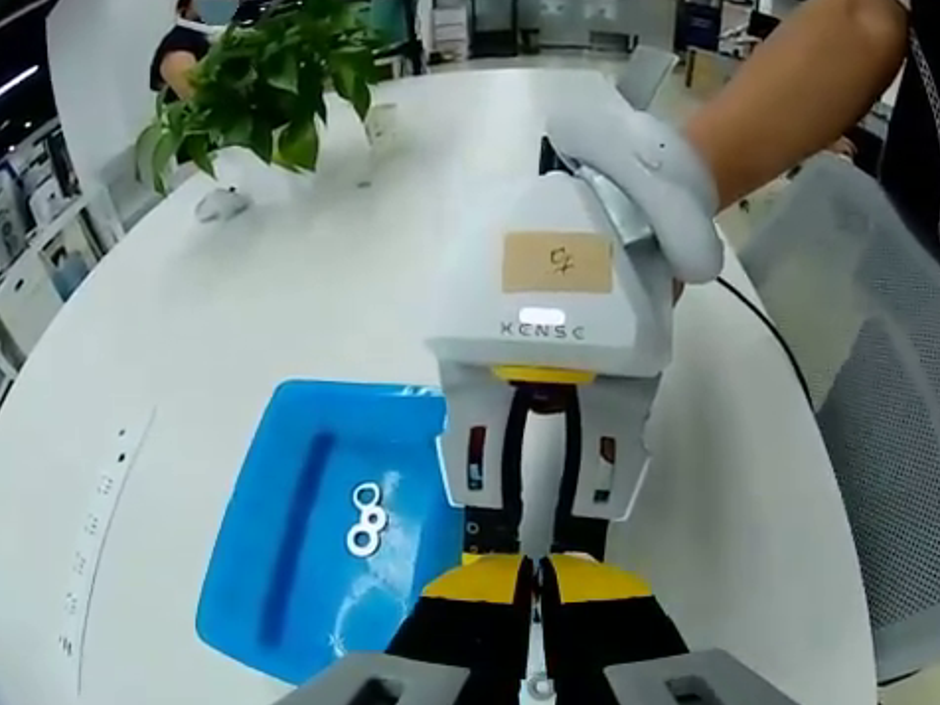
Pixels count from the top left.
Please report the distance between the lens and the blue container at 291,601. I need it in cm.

Depth: 18.3 centimeters.

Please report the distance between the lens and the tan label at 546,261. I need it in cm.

Depth: 9.6 centimeters.

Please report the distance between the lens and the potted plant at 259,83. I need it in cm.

Depth: 33.3 centimeters.

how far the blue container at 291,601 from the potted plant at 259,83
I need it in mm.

They're about 536 millimeters apart.

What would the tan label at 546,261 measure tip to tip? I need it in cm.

Approximately 2.5 centimeters.

